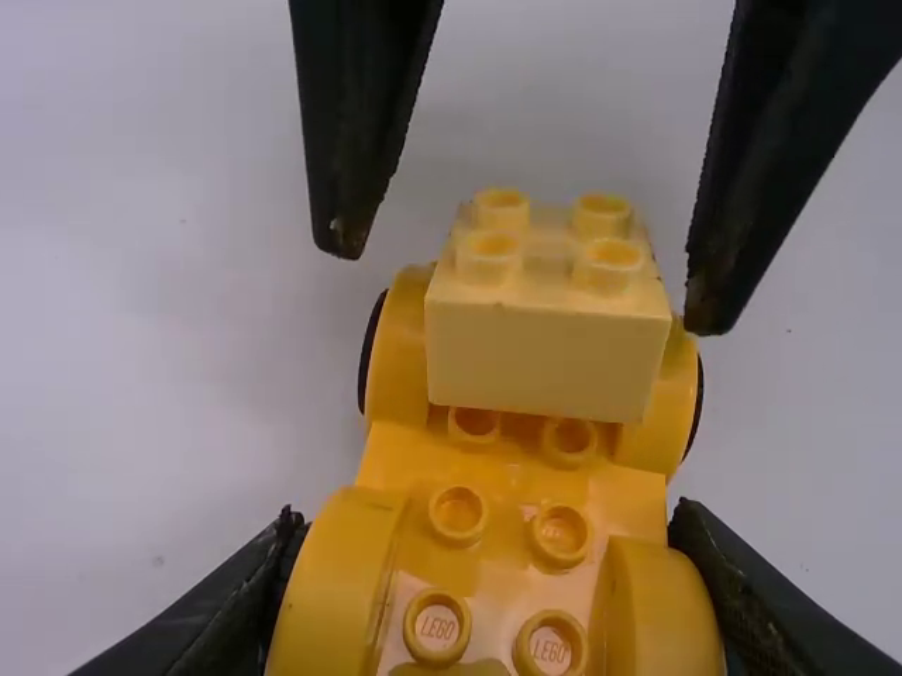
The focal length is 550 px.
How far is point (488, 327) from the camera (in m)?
0.077
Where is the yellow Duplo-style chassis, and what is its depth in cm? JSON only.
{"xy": [537, 486], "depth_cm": 9.1}
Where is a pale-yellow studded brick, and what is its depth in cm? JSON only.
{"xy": [546, 347], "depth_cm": 7.8}
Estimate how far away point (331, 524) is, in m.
0.075
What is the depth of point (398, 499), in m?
0.086
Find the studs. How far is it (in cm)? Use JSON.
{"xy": [439, 627], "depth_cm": 7.7}
